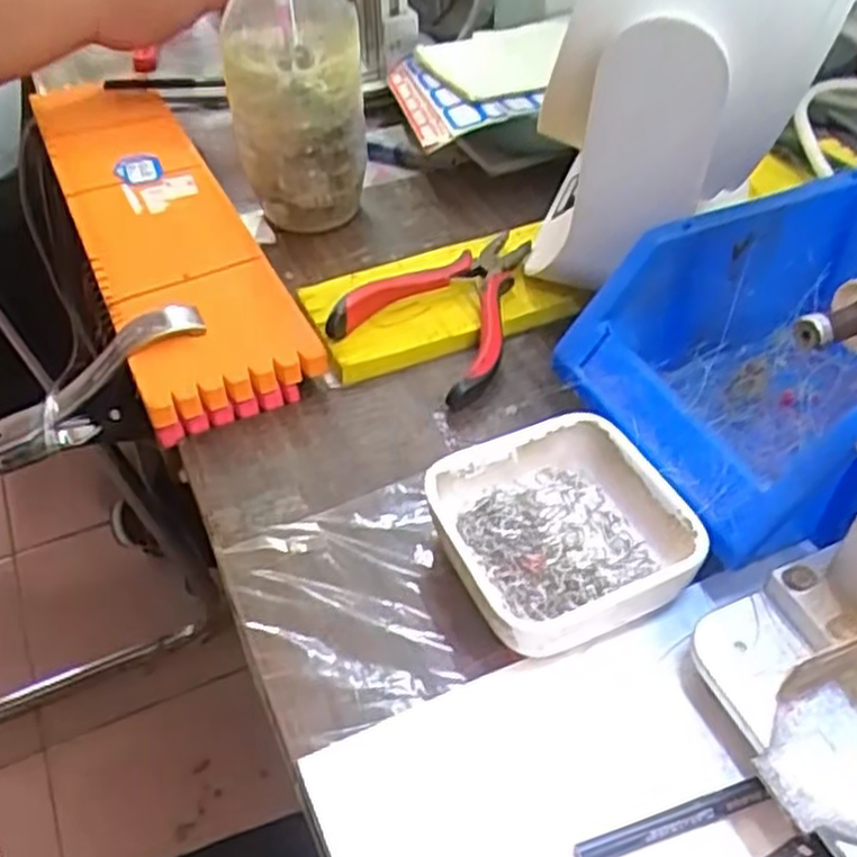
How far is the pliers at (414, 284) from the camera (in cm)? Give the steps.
Edge pixels: (530, 251), (446, 397)
Actual span parallel to the image plane: about 8.1 cm
Span in the image = sqrt((530 - 446)^2 + (397 - 251)^2) = 168 px
Focal length: about 860 px
Depth = focal length * actual span / span in the image = 860 * 8.1 / 168 = 41.5 cm
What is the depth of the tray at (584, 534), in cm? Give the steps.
Edge pixels: (461, 581), (669, 483)
Actual span parallel to the image plane: about 8.4 cm
Span in the image = sqrt((669 - 461)^2 + (581 - 483)^2) = 230 px
Depth = focal length * actual span / span in the image = 860 * 8.4 / 230 = 31.4 cm
